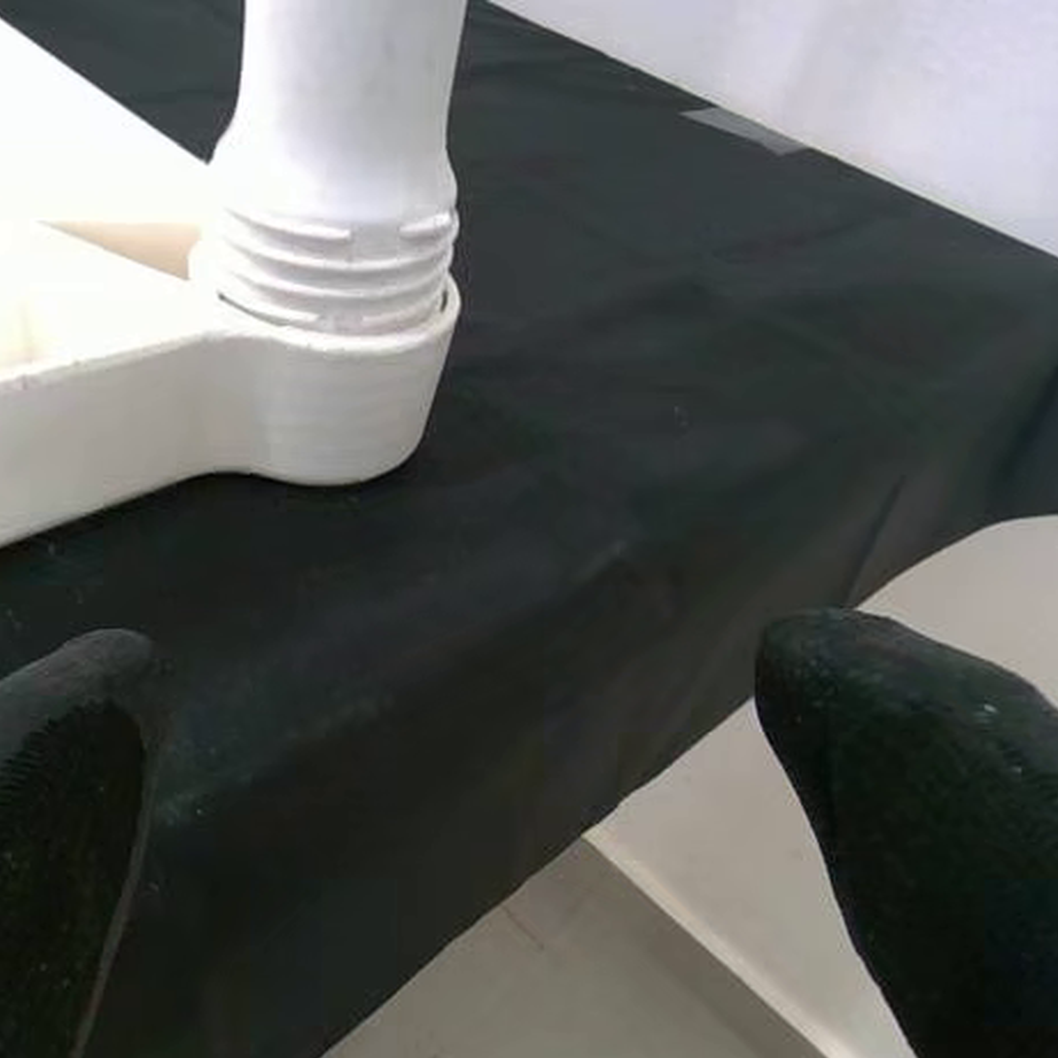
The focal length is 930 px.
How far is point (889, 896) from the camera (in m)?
0.075
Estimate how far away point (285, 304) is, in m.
0.166
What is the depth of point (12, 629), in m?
0.154
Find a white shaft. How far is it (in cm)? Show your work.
Position in the image: (333, 232)
Opposite edges: (213, 160), (449, 167)
Size in the image = √((449 − 213)² + (167 − 160)²) = 236 px
Real size ≈ 4.2 cm
Depth = focal length × real size ÷ size in the image = 930 × 4.2 ÷ 236 = 16.6 cm
